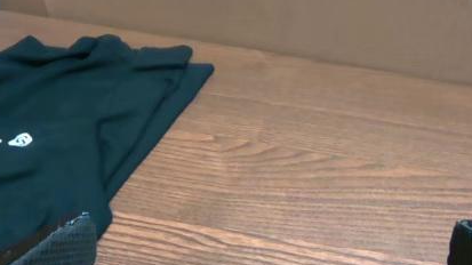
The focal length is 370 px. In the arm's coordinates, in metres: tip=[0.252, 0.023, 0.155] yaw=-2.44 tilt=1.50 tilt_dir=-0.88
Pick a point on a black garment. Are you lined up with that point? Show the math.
Black garment: pixel (37, 129)
Spot straight below the gripper: below the picture
Error right in the picture ≈ -0.212 m
Error up in the picture ≈ 0.231 m
Picture right, in the arm's axes = (cos(yaw), sin(yaw)) = (cos(-2.44), sin(-2.44)) = (-0.764, -0.645)
Picture up, in the arm's axes = (-sin(yaw), cos(yaw)) = (0.645, -0.764)
Move = error right · picture right + error up · picture up = -0.212 · (-0.764, -0.645) + 0.231 · (0.645, -0.764) = (0.311, -0.040) m
Goal = tip + move = (0.252, 0.023) + (0.311, -0.040) = (0.563, -0.017) m
Distance to move = √(0.311² + (-0.040)²) = 0.314 m
Lined up (within 0.02 m)? 0.314 ≥ 0.02, so no
